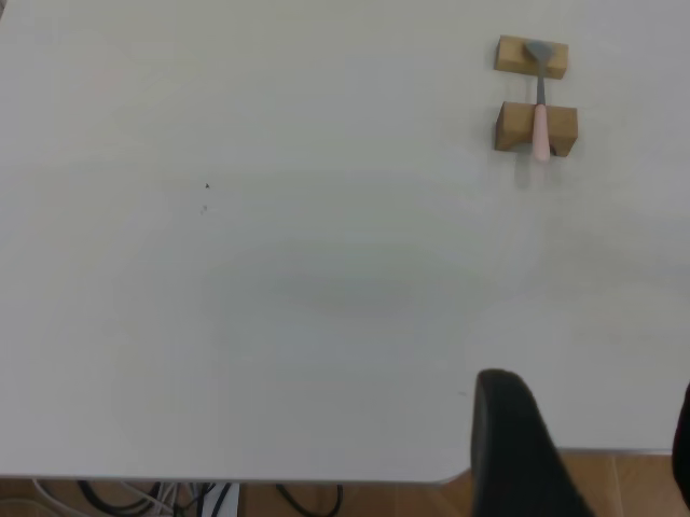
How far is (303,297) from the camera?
1.677 ft

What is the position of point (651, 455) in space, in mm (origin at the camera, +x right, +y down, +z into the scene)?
(207, 131, 461)

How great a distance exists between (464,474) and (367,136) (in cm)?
29.2

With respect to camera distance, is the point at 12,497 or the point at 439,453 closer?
the point at 439,453

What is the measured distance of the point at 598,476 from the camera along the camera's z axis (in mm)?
1367

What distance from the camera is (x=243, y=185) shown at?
556 millimetres

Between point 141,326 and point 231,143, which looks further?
point 231,143

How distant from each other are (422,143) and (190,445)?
31.0 centimetres

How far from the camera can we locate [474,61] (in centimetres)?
61.4

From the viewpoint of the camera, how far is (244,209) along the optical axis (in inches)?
21.51

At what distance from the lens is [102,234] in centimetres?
53.7

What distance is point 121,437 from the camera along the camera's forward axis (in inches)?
18.33

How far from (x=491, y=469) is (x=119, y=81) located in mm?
600

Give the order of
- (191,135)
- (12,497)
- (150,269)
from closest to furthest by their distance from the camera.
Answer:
(150,269) < (191,135) < (12,497)

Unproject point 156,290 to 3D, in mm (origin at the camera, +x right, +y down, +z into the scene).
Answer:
(-152, 19, 514)

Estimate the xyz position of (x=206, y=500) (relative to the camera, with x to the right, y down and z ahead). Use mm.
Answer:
(-281, 453, 1283)

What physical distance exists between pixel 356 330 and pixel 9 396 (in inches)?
10.00

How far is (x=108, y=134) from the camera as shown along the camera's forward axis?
581 mm

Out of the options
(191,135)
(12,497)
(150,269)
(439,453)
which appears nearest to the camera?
(439,453)

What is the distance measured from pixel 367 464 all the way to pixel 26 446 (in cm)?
23.7

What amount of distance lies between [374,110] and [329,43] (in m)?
0.089

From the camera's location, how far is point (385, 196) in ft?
1.809

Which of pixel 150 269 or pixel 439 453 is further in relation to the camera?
pixel 150 269
